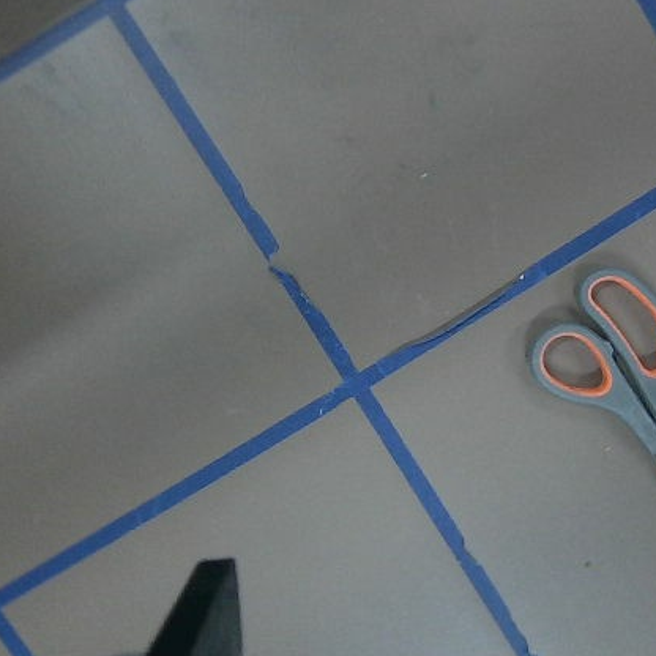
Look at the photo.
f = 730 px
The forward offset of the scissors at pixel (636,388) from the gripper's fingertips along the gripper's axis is 24.1cm.
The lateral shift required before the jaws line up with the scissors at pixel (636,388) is 11.4cm to the right.
